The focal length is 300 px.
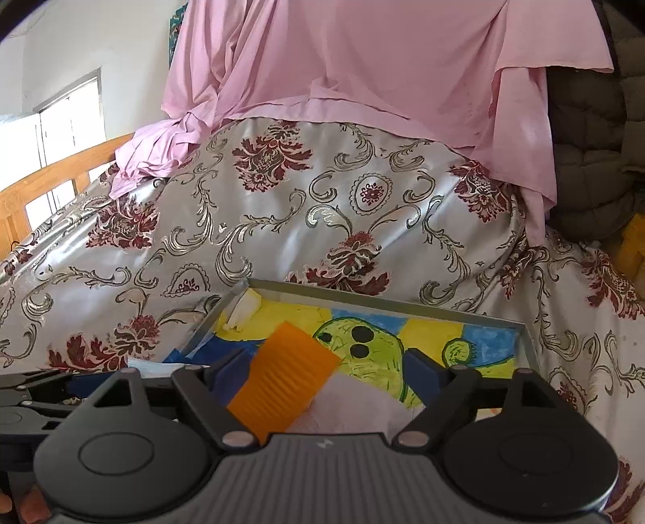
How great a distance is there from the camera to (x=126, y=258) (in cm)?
38.4

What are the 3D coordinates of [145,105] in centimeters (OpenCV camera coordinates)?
(-74.2, -71.6, 90.0)

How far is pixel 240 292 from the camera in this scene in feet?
1.20

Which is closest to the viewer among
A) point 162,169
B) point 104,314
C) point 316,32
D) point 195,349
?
point 195,349

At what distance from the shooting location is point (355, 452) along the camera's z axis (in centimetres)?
5.3

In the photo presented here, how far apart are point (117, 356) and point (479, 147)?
0.75m

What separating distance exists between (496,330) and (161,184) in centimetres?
65.6

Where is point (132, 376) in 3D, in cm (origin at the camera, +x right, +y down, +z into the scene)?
(-5.9, 2.9, 7.4)

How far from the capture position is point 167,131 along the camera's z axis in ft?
2.05

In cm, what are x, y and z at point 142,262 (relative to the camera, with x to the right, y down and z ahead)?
(-28.3, -2.7, 39.8)

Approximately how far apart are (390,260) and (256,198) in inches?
8.78

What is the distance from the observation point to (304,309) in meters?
0.36

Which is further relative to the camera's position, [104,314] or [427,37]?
[427,37]

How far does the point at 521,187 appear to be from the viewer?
16.91 inches

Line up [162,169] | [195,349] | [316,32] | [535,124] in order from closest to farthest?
[195,349] < [535,124] < [162,169] < [316,32]

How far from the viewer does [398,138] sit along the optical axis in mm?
498

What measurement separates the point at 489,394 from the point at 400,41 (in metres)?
0.84

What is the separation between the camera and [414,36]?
1.858 ft

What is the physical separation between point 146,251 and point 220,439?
17.45 inches

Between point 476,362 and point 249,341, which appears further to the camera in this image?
point 249,341

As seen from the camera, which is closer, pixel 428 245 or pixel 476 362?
pixel 476 362

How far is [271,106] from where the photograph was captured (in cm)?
57.2

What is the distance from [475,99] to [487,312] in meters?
0.57
